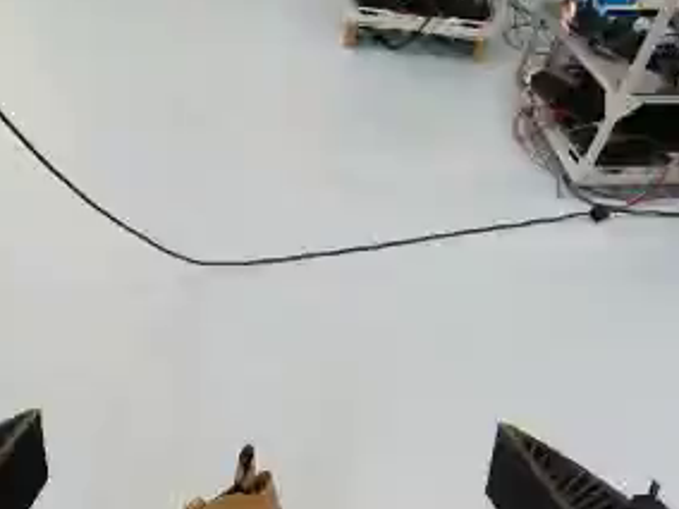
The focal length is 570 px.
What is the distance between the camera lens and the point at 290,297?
52.57 inches

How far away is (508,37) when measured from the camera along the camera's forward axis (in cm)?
255.0

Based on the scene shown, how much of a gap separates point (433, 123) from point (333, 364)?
1.078 meters

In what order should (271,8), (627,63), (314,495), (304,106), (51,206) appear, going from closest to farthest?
(314,495), (51,206), (627,63), (304,106), (271,8)

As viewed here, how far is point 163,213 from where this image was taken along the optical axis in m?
1.504

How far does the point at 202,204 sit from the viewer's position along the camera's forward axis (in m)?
1.552

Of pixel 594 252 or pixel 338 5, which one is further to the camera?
pixel 338 5

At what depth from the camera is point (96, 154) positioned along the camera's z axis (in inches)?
65.68

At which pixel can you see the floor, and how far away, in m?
(436, 383), 1.210 m

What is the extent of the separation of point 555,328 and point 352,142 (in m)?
0.849

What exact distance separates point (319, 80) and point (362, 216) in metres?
0.757

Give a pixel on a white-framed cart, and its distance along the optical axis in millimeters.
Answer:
(448, 29), 2262 millimeters

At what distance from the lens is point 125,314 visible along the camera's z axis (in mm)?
1235

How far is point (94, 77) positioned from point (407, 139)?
1110 mm

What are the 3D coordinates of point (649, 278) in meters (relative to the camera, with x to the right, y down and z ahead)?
(0.770, 0.068, 1.545)

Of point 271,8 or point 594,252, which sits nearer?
point 594,252

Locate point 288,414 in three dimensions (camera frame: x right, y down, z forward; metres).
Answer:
(-0.103, 0.319, 1.101)

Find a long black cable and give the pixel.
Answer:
(314, 256)

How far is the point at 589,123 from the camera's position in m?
1.822

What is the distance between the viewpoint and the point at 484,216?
5.436ft
